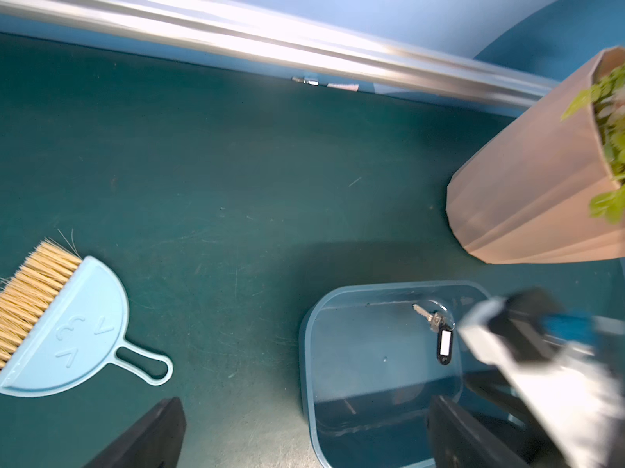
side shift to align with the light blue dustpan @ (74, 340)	left by 21 centimeters
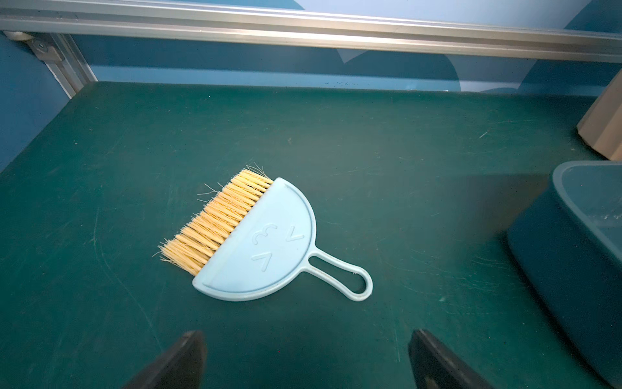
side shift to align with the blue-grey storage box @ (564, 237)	right by 17 centimeters
